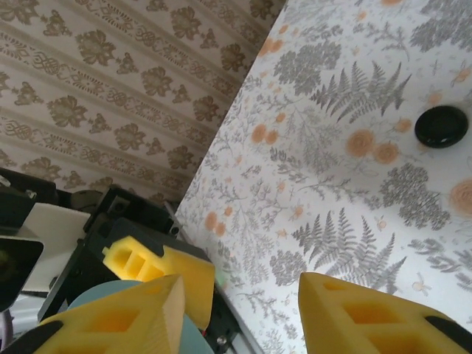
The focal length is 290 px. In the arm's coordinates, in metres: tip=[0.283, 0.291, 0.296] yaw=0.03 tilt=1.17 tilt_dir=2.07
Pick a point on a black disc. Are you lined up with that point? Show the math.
Black disc: at (441, 125)
Spot straight below the gripper: (465, 319)
Error right in the image ≈ 0.048 m (measured in the arm's xy plane; from this camera angle, the point appears left of the landing spot)
Error up in the image ≈ 0.183 m
Image right, in the arm's axes = (cos(yaw), sin(yaw)) = (cos(0.03), sin(0.03)) = (1.000, 0.030)
Image up, in the arm's axes = (-sin(yaw), cos(yaw)) = (-0.030, 1.000)
Move = error right × image right + error up × image up = 0.048 × (1.000, 0.030) + 0.183 × (-0.030, 1.000) = (0.043, 0.184) m
Target = tip + move = (0.283, 0.291) + (0.043, 0.184) = (0.326, 0.475) m
Length of the move = √(0.043² + 0.184²) = 0.189 m
Lined up (within 0.02 m)? 0.189 ≥ 0.02, so no
